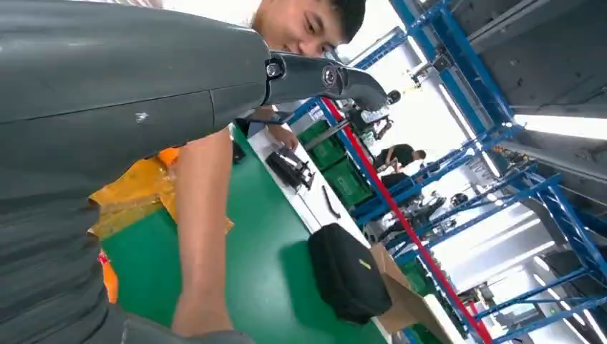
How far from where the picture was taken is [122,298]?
0.35m

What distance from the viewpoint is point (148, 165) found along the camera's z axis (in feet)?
1.61
